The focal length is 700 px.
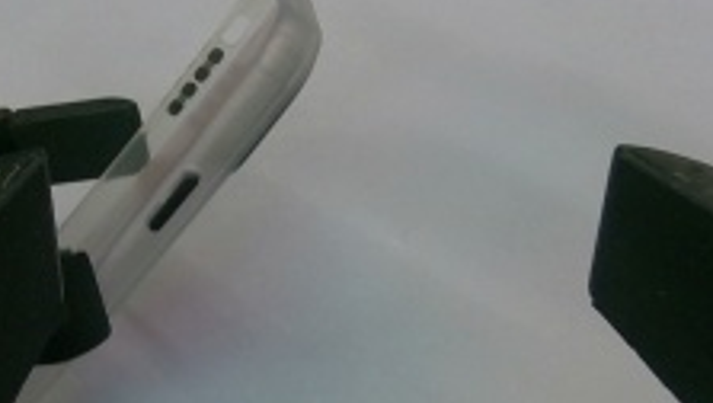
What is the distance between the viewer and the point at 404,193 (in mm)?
261

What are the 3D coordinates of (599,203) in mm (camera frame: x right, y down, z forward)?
(79, 0, 240)

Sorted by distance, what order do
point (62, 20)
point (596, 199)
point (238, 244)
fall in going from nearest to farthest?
point (596, 199) → point (238, 244) → point (62, 20)

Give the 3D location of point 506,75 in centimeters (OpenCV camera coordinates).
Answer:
(5.7, -4.9, 27.6)

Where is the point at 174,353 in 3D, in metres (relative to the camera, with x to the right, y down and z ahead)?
(-0.068, 0.057, 0.253)

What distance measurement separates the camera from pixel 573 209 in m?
0.24

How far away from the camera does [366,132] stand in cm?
28.0

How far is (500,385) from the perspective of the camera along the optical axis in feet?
0.71

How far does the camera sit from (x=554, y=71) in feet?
0.89

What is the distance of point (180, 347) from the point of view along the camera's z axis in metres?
0.25

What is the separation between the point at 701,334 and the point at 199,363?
0.630ft

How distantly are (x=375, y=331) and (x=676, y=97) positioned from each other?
0.13 meters

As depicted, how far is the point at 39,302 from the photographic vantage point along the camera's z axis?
87 millimetres

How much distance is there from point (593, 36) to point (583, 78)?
20 millimetres

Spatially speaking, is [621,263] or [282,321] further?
[282,321]

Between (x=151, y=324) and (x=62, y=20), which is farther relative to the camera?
(x=62, y=20)

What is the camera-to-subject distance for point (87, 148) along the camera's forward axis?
0.20 meters

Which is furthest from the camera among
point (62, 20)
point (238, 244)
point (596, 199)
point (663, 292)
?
point (62, 20)

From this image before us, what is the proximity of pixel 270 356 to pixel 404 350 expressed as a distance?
0.05 metres

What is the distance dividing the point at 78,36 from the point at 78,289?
0.886 feet

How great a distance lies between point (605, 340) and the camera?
0.22 metres

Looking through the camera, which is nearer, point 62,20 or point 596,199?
point 596,199

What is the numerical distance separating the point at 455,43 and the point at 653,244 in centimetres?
20.7
